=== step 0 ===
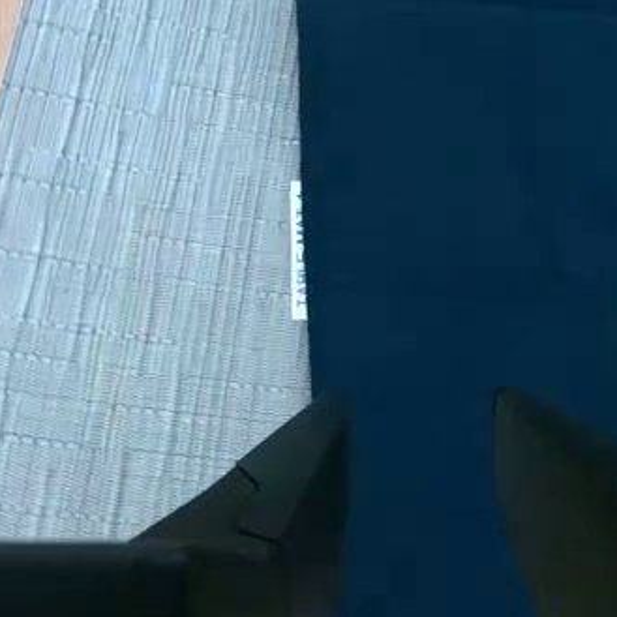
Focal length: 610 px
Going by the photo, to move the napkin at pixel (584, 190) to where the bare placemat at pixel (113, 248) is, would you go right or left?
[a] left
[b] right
a
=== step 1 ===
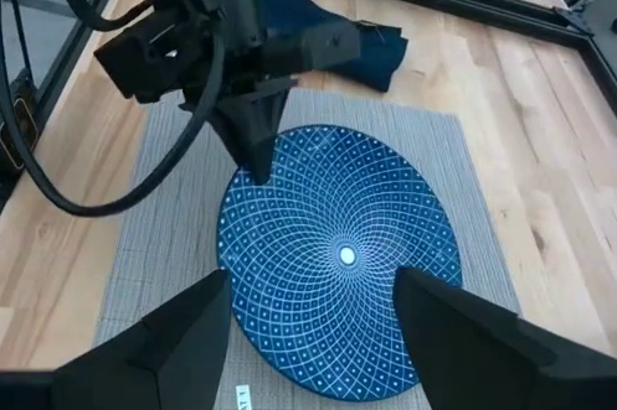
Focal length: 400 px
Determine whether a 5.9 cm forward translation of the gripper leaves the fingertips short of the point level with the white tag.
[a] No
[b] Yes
b
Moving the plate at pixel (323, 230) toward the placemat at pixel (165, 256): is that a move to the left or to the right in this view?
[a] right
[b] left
b
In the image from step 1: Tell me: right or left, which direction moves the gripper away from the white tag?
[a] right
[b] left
a
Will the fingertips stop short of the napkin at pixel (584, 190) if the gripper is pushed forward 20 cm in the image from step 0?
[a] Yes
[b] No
b
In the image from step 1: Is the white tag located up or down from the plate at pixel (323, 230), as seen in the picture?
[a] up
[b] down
b
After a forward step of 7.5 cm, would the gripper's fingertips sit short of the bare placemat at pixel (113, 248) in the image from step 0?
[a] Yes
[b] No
a
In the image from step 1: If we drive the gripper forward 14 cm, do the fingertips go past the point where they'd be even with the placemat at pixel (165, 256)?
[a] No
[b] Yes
a
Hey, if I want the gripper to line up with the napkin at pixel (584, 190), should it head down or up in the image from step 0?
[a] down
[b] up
b
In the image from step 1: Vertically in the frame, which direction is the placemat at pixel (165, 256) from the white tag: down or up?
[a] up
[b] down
a
